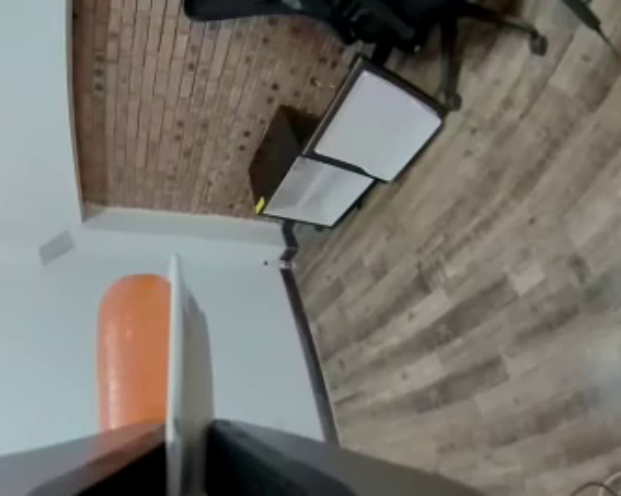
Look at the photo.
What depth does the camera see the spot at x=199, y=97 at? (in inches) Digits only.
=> 47.9
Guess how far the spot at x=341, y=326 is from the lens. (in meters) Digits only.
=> 1.545
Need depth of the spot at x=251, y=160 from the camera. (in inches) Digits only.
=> 62.0
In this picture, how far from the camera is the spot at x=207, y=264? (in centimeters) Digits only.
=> 169.2
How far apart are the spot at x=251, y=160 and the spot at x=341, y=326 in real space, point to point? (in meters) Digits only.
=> 1.042
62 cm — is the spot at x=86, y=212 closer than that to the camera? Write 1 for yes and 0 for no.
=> 0
